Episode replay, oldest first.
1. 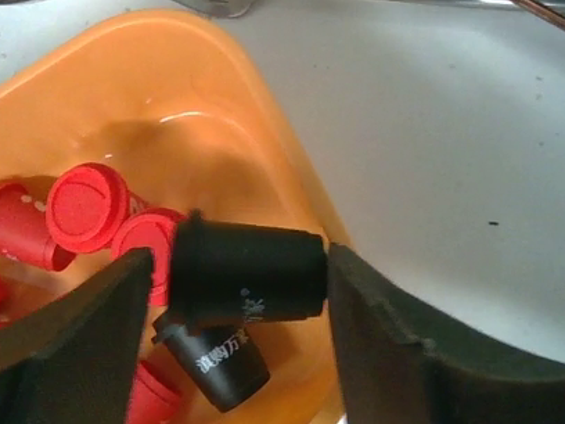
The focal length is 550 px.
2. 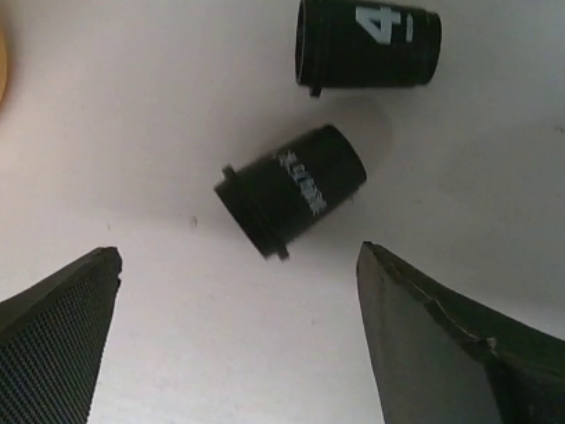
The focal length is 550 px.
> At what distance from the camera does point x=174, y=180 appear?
Somewhere near 203 mm.
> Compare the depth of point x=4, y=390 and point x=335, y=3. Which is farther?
Farther: point x=335, y=3
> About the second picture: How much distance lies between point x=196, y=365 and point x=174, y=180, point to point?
I'd say 69 mm.
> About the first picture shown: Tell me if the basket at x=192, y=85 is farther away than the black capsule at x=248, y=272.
yes
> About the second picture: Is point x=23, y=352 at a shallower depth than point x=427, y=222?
yes
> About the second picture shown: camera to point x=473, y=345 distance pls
Close to 83 mm.
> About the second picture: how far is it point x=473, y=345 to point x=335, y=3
That's roughly 119 mm.
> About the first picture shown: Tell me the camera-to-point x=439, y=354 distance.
78 mm or so.
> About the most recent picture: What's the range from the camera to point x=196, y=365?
Point x=196, y=365 sits about 200 mm away.
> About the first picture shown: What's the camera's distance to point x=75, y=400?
Estimated at 87 mm.
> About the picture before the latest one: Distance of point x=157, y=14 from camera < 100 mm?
no
